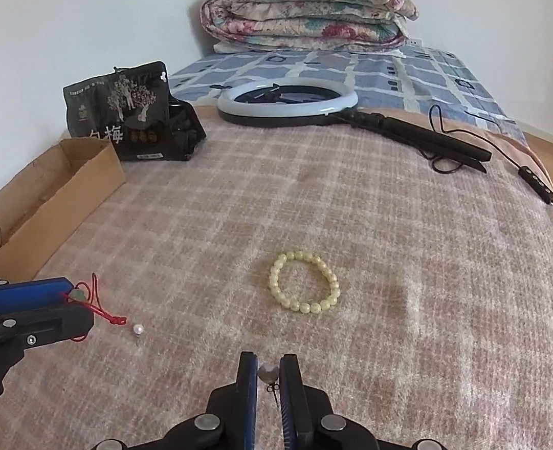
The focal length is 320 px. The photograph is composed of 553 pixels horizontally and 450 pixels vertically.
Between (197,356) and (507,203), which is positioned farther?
(507,203)

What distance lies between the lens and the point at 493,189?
33.9 cm

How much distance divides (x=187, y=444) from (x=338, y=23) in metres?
1.182

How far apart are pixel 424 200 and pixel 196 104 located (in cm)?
50.7

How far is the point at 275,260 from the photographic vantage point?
0.276m

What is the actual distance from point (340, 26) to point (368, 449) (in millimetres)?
1168

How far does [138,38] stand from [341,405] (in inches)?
41.02

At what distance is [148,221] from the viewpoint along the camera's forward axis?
334 mm

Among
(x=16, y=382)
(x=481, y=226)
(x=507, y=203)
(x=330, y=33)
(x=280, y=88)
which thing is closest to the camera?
(x=16, y=382)

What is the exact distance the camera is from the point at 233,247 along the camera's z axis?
0.292m

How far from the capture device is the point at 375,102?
1.933ft

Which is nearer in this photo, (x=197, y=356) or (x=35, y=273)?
(x=197, y=356)

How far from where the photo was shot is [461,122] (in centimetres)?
48.9

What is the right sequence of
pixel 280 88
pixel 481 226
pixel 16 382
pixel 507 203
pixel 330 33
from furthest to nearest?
pixel 330 33, pixel 280 88, pixel 507 203, pixel 481 226, pixel 16 382

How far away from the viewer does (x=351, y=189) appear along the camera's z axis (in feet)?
1.137

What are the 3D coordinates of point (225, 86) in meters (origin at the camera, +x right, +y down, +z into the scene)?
(-0.117, -0.338, 0.703)

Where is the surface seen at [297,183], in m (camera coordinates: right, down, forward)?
(0.024, -0.049, 0.361)

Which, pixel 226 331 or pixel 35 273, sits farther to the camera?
pixel 35 273

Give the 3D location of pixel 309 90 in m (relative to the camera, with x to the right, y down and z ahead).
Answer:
(0.069, -0.283, 0.616)

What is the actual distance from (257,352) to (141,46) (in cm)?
98.0

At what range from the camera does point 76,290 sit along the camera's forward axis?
0.158 metres

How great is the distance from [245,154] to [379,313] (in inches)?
10.92

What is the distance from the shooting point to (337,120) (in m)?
0.475
